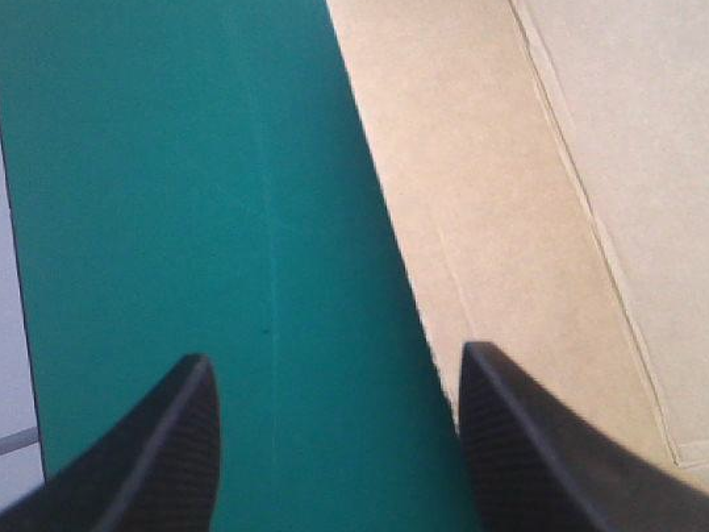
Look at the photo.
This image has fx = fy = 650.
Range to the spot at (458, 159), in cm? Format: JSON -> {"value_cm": 31.8}
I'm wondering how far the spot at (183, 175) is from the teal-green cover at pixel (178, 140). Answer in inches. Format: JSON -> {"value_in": 1.0}
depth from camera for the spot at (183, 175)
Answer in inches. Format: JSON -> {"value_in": 16.1}
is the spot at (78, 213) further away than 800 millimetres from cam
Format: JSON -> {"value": false}
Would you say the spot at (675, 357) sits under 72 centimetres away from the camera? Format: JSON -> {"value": true}
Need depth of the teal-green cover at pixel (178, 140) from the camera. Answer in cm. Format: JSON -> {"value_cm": 41.3}
